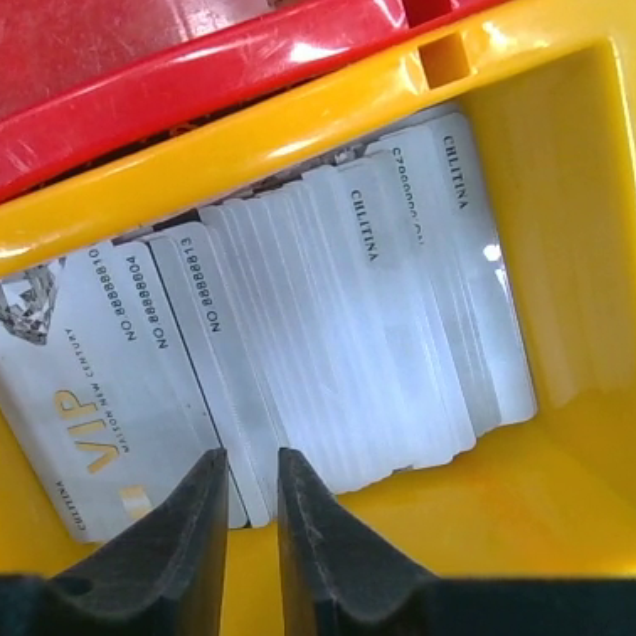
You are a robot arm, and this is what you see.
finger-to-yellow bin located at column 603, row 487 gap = 8.6 cm.
